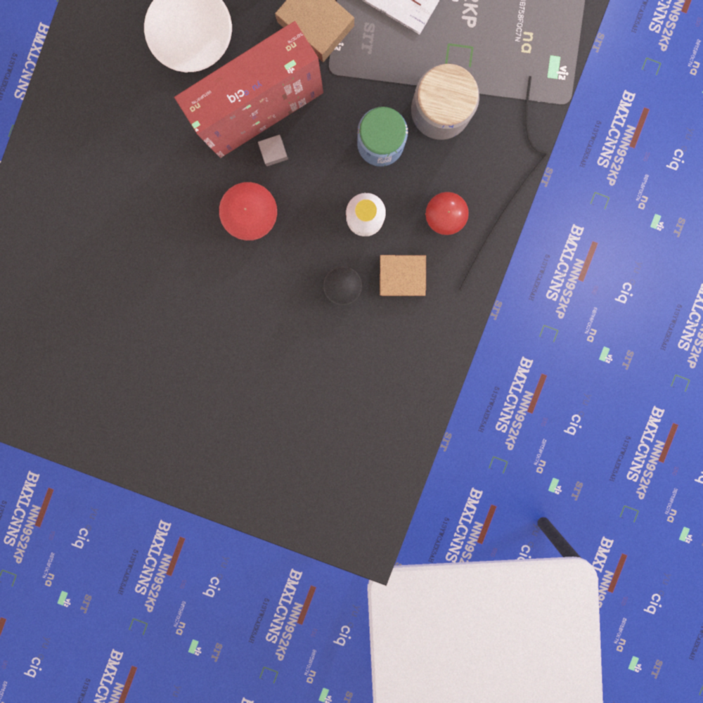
The bottle at (365, 214) or point (441, 454): which one is farther away from the camera? Use a full sentence. Between the bottle at (365, 214) and point (441, 454), the one lying at greater depth is point (441, 454).
How much further from the camera does point (662, 407) appear to be than the jar at (382, 136)? Use a full sentence. The offset in depth of point (662, 407) relative to the jar at (382, 136) is 3.5 feet.
Along the viewing direction, how far away is the box at (402, 275)? Use a full sentence. Judging by eye, the box at (402, 275) is 5.7 feet from the camera.
Estimate the distance from the camera to point (589, 590). Use a full sentence. Point (589, 590) lies at roughly 7.4 feet from the camera.
How far back from the lens is point (286, 107)? Use a full sentence. Looking through the camera, point (286, 107) is about 5.5 feet away.
